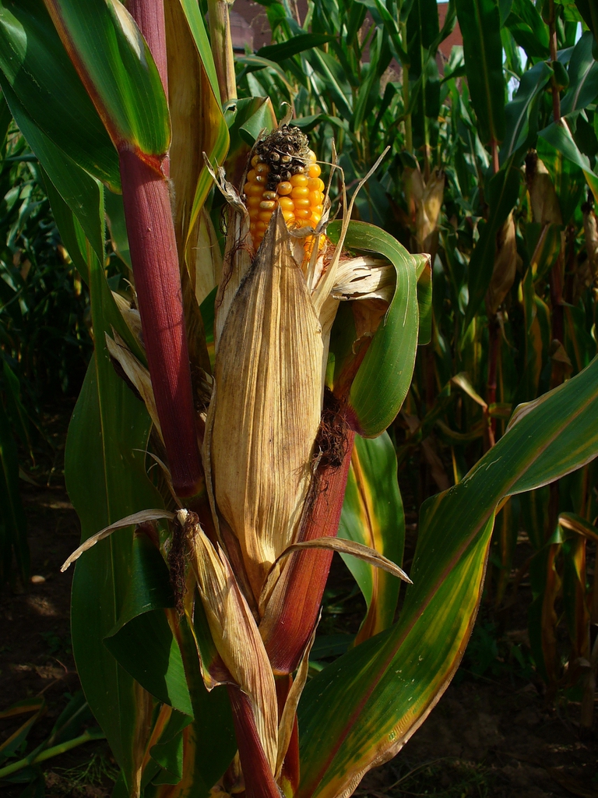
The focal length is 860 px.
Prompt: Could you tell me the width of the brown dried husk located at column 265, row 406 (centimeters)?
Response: The brown dried husk located at column 265, row 406: about 5.2 cm.

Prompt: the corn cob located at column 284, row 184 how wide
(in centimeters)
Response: Close to 3.9 cm.

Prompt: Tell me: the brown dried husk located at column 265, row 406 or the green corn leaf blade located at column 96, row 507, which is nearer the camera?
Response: Pretty sure it's the brown dried husk.

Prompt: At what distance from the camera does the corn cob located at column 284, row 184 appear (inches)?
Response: It's 16.7 in away.

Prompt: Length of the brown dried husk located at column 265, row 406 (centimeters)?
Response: Around 18.7 cm, longest side.

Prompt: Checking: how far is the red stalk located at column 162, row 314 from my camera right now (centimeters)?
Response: It's roughly 40.0 cm from the lens.

